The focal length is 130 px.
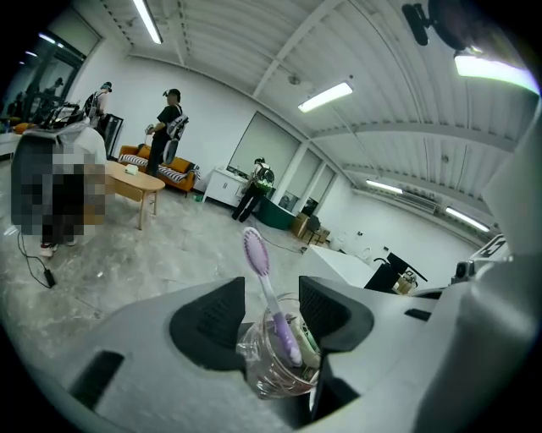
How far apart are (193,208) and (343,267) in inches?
95.81

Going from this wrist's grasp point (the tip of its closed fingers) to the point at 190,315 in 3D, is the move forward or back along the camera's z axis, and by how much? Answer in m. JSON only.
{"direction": "back", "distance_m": 0.054}

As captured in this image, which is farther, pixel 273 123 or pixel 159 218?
pixel 273 123

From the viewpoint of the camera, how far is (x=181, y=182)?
2.143 meters

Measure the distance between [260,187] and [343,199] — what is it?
3.887 metres

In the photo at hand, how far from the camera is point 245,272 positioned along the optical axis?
1334 mm

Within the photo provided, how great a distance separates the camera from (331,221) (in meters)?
4.948

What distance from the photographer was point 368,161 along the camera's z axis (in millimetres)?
2890

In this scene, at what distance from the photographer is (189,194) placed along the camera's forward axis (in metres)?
2.558

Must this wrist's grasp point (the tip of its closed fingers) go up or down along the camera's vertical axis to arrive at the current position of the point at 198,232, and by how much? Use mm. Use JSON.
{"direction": "down", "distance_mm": 159}

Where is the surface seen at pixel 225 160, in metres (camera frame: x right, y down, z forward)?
(-1.136, -1.405, 2.949)

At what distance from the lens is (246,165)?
323.7cm

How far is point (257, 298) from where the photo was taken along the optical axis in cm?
107.7

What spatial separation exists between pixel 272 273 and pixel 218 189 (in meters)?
2.045

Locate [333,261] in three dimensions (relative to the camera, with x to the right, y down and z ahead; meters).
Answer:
(0.658, 0.484, 1.238)

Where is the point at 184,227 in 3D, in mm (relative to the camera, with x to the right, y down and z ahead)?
(-1123, 151, 1466)

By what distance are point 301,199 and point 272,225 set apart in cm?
158.9

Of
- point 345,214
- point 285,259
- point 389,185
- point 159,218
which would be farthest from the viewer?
point 345,214

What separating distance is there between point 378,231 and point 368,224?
1.516 feet

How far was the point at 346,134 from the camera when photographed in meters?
2.248

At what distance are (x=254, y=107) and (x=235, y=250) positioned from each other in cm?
338.7

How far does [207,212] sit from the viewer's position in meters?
2.229

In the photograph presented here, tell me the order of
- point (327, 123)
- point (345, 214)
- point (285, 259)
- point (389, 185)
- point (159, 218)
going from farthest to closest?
1. point (345, 214)
2. point (389, 185)
3. point (327, 123)
4. point (285, 259)
5. point (159, 218)

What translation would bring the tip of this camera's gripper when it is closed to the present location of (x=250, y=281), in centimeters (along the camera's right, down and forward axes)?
(-22.8, 63.1, 114.1)

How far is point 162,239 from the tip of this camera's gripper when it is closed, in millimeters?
1491

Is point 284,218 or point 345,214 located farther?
point 345,214
